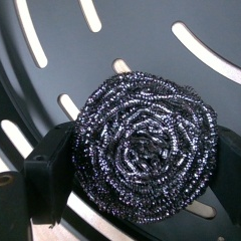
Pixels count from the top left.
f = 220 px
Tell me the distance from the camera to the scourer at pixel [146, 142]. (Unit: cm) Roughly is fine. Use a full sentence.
The distance from the camera to the scourer at pixel [146, 142] is 7 centimetres.
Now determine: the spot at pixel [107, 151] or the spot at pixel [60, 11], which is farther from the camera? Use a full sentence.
Comparing the spot at pixel [107, 151] with the spot at pixel [60, 11], the object at greater depth is the spot at pixel [60, 11].
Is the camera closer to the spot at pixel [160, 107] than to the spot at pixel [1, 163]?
yes
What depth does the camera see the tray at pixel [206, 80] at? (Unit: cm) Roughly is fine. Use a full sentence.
The depth of the tray at pixel [206, 80] is 13 centimetres.
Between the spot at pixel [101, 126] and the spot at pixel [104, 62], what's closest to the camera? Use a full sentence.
Of the spot at pixel [101, 126] and the spot at pixel [104, 62], the one in front from the camera's view is the spot at pixel [101, 126].
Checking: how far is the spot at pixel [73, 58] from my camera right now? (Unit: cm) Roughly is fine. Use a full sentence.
The distance from the camera to the spot at pixel [73, 58] is 14 centimetres.
